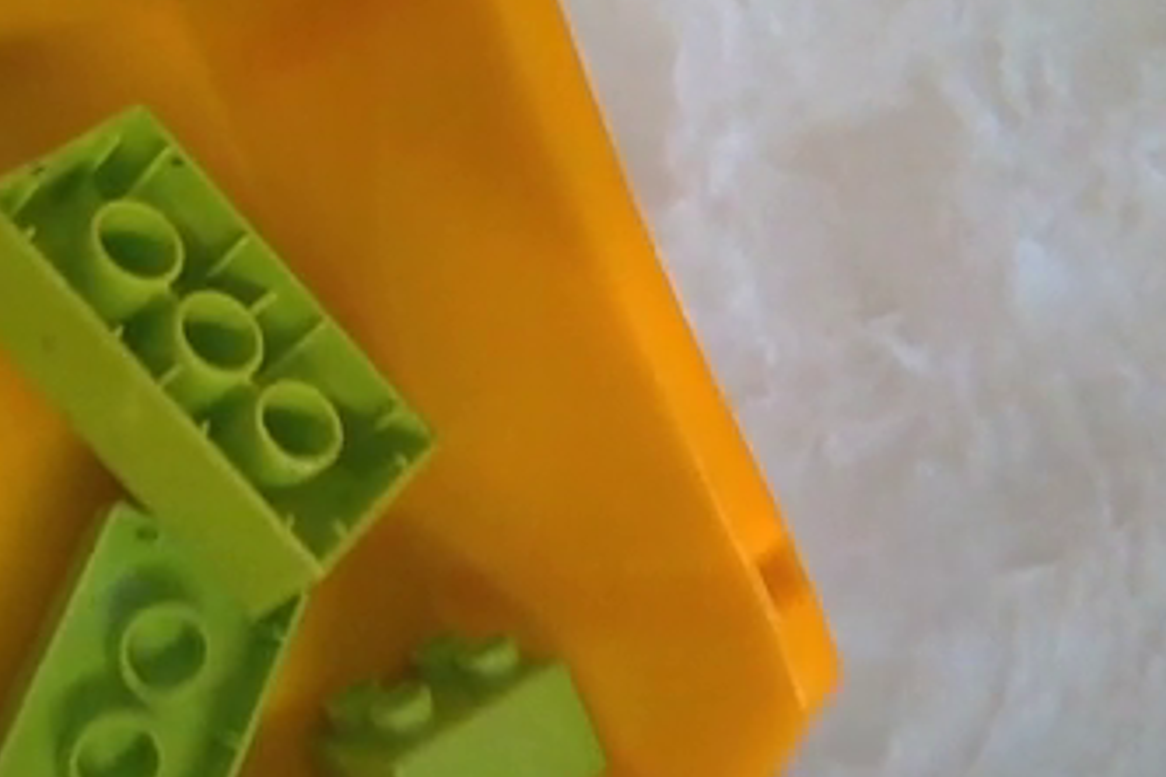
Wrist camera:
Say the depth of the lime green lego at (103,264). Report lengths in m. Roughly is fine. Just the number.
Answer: 0.18
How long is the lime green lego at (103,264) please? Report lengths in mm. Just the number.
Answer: 63
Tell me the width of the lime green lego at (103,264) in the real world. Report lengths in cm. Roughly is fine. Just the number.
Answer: 4
